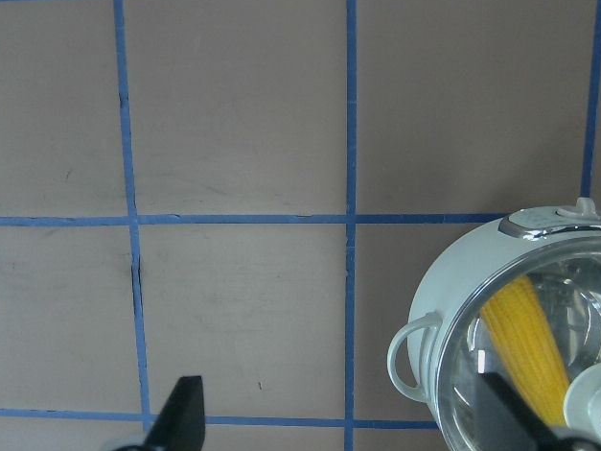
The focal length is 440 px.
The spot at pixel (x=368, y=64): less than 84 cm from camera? Yes.
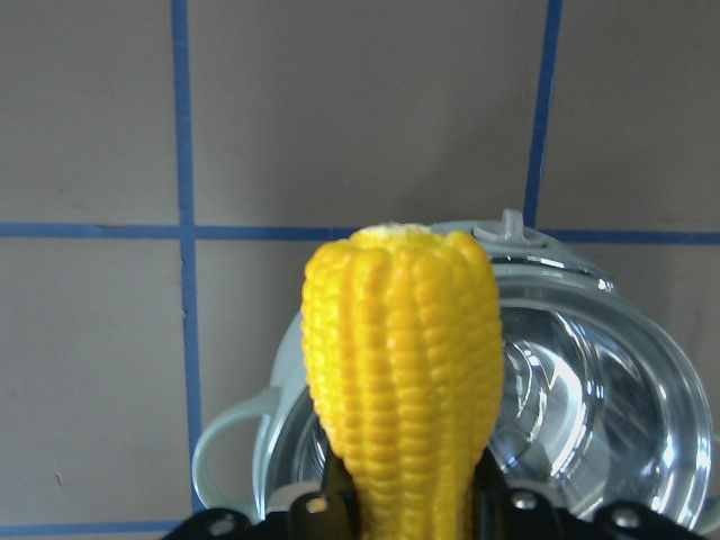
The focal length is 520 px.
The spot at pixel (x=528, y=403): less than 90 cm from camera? Yes.
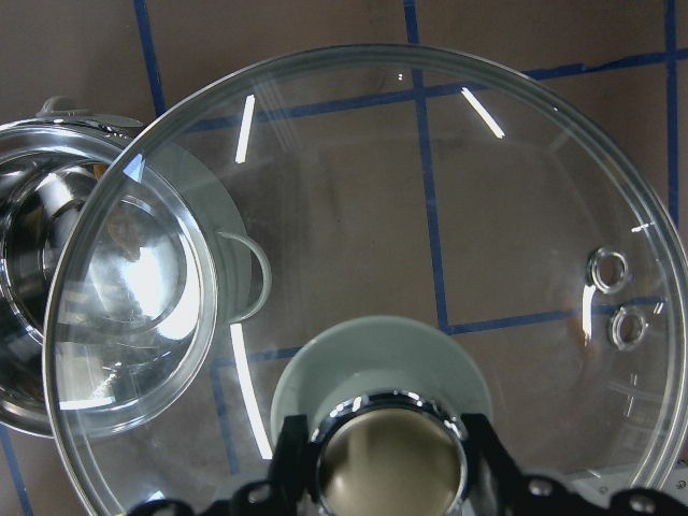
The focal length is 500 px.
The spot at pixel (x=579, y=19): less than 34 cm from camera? No.
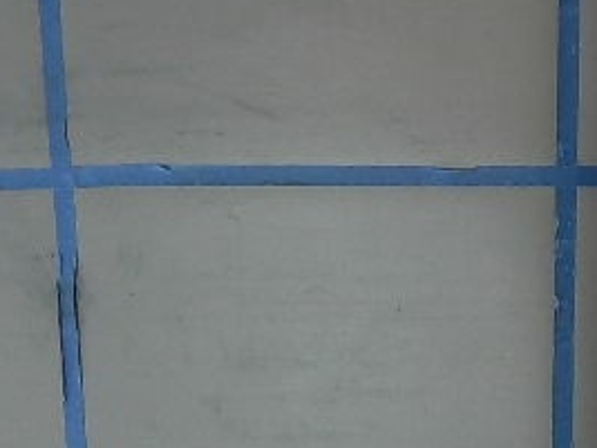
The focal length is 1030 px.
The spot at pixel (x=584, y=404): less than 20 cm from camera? No.
